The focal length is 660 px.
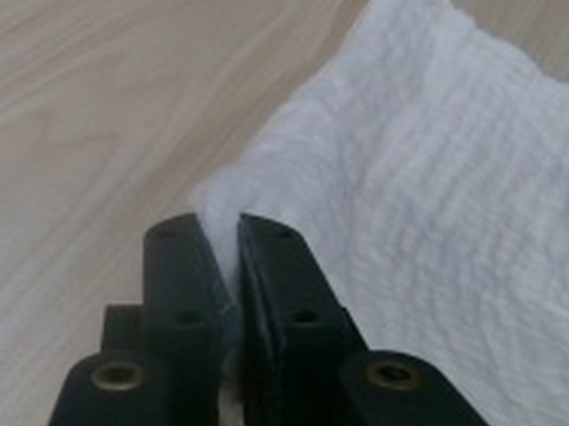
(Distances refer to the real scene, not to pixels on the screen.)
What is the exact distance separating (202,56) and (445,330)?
13.0 centimetres

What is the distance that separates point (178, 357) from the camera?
0.227 ft

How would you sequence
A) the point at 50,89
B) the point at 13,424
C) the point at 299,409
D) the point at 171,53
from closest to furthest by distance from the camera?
the point at 299,409
the point at 13,424
the point at 50,89
the point at 171,53

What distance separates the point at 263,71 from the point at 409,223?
0.275 feet

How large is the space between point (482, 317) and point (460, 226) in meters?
0.03

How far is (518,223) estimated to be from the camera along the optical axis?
0.784ft

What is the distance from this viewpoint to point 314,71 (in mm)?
276

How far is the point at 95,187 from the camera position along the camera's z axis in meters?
0.20

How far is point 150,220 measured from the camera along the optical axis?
0.662ft

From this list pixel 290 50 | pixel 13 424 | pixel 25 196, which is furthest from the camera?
pixel 290 50

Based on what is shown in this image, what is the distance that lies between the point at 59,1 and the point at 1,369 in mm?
140

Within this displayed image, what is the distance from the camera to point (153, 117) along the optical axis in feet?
0.74

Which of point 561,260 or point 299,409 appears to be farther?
point 561,260

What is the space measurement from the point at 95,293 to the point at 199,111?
0.08 metres

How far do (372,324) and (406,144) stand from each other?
0.200ft

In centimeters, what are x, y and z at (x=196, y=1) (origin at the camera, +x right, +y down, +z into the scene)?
(-3.6, -8.5, 26.6)

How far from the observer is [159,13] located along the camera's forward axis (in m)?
0.25

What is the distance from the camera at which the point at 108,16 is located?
239 millimetres

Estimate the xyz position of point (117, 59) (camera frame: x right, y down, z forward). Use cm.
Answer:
(-6.0, -5.5, 23.1)

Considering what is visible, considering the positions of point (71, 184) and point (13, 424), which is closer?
point (13, 424)

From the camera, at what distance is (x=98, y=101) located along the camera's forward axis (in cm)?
21.7

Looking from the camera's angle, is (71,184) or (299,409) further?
(71,184)

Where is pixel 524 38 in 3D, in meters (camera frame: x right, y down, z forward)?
(0.118, -0.088, 0.362)
